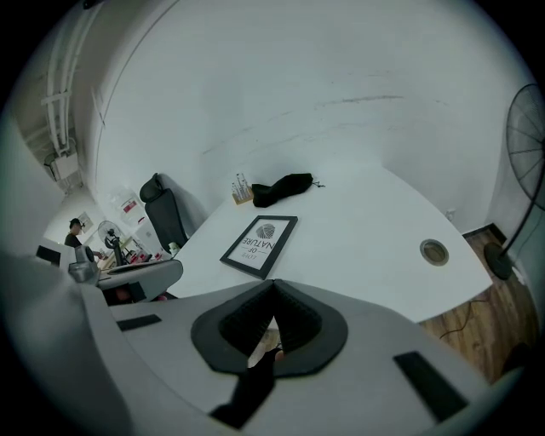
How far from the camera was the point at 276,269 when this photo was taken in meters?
0.268

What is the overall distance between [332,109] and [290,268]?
0.605 meters

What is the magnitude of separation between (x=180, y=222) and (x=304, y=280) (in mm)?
983

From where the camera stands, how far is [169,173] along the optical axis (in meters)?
0.772

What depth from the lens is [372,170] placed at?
476mm

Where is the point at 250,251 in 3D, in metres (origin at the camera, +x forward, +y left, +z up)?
(0.329, 0.062, -0.092)

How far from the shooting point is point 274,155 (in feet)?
1.903

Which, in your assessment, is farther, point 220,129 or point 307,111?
point 220,129

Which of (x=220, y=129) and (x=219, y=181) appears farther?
(x=219, y=181)

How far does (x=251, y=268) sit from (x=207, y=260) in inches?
7.56

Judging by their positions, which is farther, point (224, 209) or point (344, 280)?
point (224, 209)

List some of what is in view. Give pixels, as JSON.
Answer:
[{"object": "round cable grommet", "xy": [434, 251]}]

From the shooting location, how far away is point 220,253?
382mm

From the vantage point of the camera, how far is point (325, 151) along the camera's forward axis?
1.700ft

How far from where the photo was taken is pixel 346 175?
20.12 inches

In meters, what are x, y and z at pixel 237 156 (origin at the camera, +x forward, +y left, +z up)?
(0.619, 0.193, 0.314)

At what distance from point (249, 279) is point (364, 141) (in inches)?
26.69

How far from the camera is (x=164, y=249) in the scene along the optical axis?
100.2 centimetres
